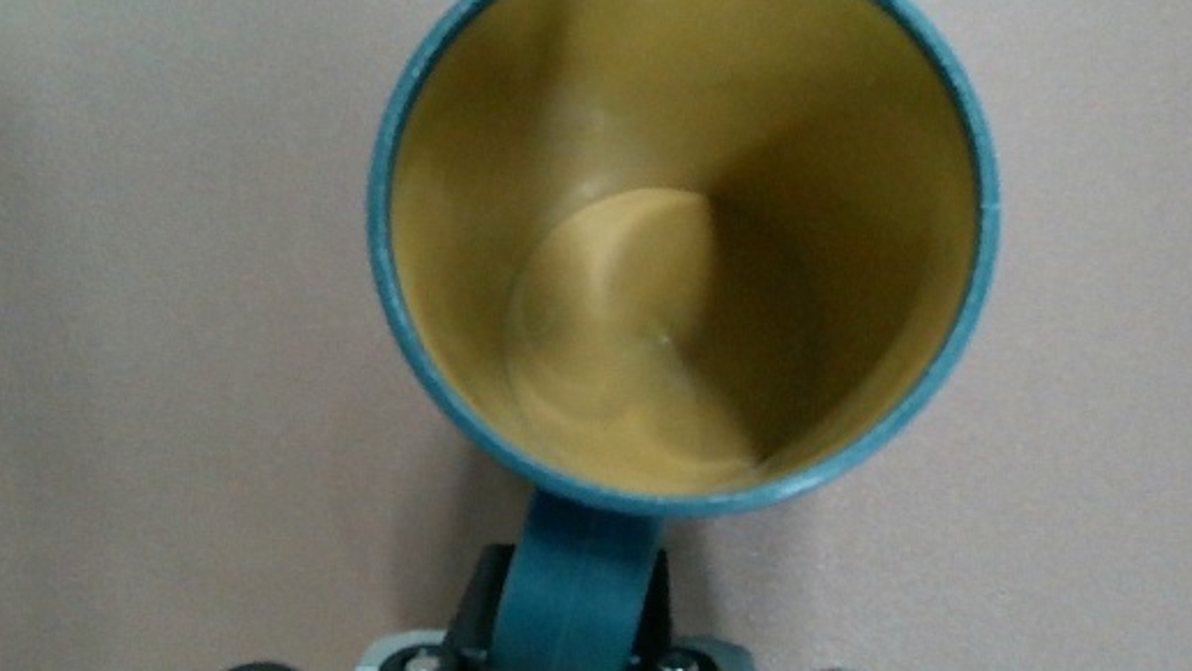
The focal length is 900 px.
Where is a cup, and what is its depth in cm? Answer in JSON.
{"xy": [681, 199], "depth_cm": 20.7}
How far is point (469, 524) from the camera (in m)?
0.195
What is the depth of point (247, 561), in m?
0.194
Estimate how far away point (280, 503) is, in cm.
19.7
